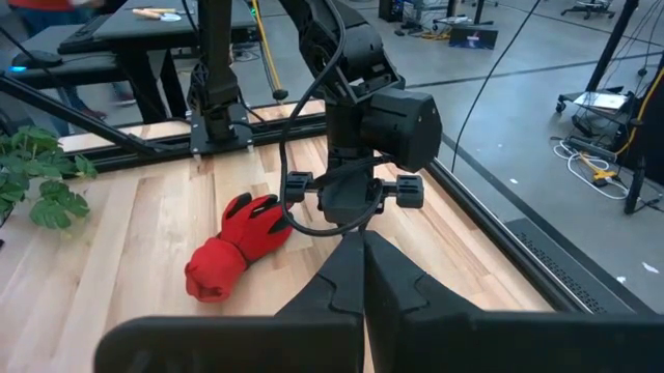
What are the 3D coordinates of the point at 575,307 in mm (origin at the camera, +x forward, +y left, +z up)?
(394, -293, -141)

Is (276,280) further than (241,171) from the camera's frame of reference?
No

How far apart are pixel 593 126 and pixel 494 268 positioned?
2642mm

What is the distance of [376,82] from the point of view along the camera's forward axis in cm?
35.0

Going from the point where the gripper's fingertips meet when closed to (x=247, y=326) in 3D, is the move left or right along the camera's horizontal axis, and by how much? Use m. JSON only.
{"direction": "left", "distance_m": 0.019}

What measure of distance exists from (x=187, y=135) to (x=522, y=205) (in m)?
1.785

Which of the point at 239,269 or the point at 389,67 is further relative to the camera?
the point at 239,269

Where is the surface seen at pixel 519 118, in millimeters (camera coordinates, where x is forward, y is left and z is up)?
(2644, -1514, 555)

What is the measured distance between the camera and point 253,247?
0.454 m

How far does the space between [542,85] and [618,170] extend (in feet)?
4.655

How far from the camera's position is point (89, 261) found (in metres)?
0.473

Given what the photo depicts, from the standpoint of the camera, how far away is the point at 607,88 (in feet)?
9.000

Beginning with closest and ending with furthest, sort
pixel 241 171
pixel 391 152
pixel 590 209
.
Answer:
pixel 391 152
pixel 241 171
pixel 590 209

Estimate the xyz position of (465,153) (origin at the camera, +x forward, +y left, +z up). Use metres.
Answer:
(2.274, -0.929, 0.236)

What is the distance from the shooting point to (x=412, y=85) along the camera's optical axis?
3162 mm

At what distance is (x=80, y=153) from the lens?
666mm

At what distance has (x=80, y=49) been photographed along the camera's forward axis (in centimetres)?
101.6

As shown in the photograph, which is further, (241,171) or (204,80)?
(241,171)

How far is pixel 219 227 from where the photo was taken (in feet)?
1.721

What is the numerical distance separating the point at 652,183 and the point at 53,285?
8.903 feet

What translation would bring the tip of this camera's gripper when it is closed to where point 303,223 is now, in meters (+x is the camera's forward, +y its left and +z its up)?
(0.421, 0.050, -0.036)

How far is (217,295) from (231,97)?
1.288ft

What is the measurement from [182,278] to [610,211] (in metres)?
2.165

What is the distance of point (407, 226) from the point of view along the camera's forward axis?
1.710ft

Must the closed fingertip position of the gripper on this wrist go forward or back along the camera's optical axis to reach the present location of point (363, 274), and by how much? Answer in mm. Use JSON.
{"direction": "back", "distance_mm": 33}

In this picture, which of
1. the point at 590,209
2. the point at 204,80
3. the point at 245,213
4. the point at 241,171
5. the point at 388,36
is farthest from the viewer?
the point at 388,36

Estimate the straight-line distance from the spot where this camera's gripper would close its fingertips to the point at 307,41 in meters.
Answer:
0.297
